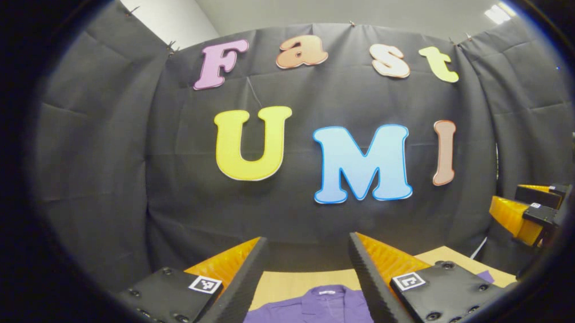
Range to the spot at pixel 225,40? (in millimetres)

approx. 793 millimetres

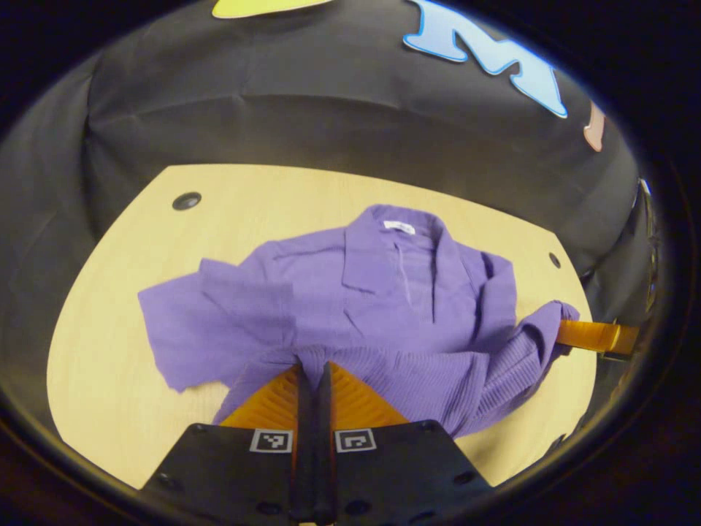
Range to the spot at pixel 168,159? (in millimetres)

approx. 435 millimetres

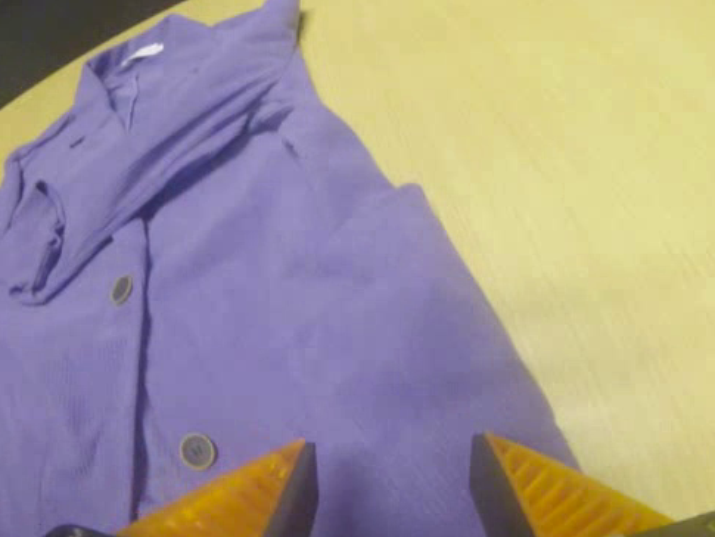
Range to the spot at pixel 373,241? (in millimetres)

approx. 217 millimetres

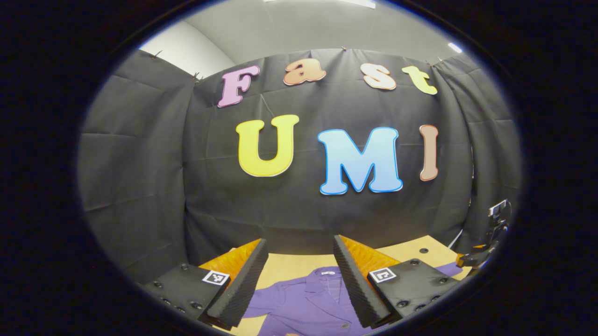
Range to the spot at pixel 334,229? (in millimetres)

approx. 722 millimetres

